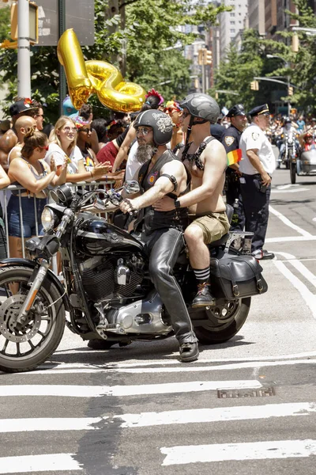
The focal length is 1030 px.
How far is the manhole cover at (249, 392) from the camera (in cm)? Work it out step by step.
Edges: (217, 395), (275, 390)
Real size ≈ 36.2 cm
Apparent size = √((275 − 217)² + (395 − 390)²) = 58 px
Depth = focal length × real size ÷ apparent size = 1030 × 36.2 ÷ 58 = 642.9 cm
